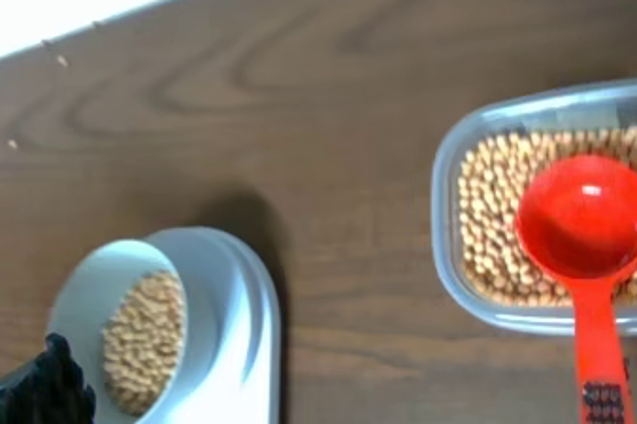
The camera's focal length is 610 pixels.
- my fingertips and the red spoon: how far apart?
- It's 240 mm.
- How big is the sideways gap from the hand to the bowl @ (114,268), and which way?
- 177 mm left.
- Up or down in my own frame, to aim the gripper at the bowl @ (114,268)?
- Go down.
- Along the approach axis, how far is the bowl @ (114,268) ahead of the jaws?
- 277 mm.
